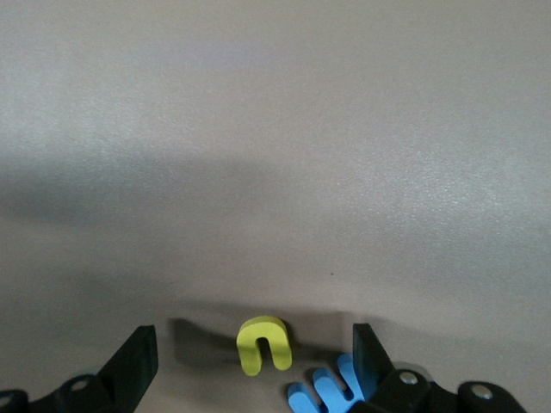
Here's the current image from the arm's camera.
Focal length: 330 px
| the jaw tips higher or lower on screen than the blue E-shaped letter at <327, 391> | higher |
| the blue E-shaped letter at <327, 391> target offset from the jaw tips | right by 3.4 cm / down by 2.3 cm / back by 1.5 cm |
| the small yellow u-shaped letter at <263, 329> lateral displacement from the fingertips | right by 0.4 cm |
